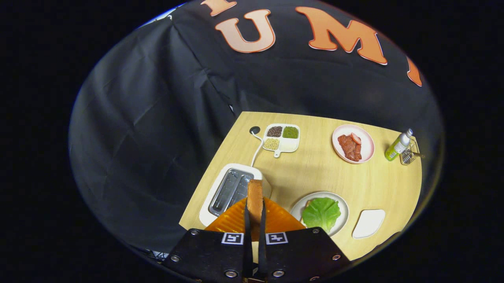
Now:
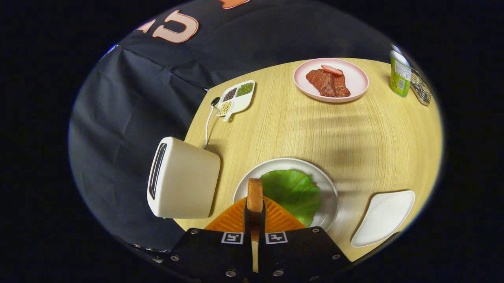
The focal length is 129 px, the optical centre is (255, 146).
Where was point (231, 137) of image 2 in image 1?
[278, 171]
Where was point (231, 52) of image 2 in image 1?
[278, 88]
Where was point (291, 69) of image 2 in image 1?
[326, 125]
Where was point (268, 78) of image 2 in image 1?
[309, 128]
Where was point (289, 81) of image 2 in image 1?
[326, 138]
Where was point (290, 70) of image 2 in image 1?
[326, 127]
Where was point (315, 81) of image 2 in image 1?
[344, 145]
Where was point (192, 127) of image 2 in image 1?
[224, 148]
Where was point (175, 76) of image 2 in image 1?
[210, 82]
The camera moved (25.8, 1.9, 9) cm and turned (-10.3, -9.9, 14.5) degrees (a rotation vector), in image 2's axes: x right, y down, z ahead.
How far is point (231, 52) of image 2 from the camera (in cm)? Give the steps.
In image 1: (278, 88)
Lens distortion: too large to triangulate
Estimated depth ≈ 50.8 cm
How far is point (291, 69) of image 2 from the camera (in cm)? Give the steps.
In image 1: (326, 125)
Lens distortion: too large to triangulate
Estimated depth ≈ 37.4 cm
